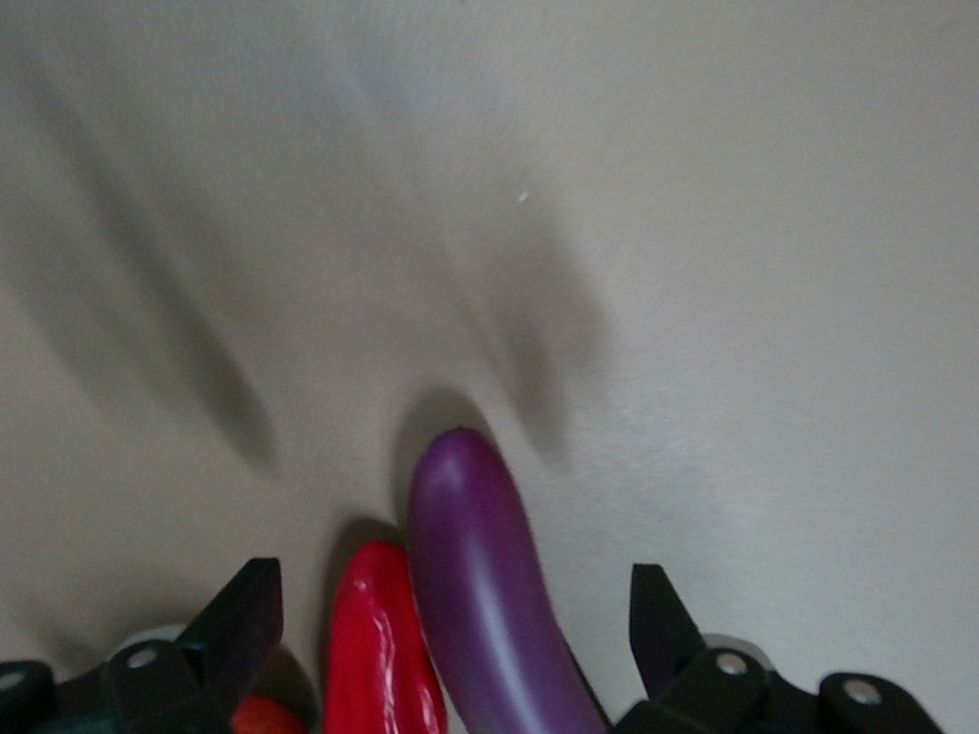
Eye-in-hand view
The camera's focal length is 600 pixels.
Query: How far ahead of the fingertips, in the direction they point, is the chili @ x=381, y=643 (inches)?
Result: 0.3 inches
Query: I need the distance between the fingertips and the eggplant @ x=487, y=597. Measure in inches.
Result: 0.4 inches
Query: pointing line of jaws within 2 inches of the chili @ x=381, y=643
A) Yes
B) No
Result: A)
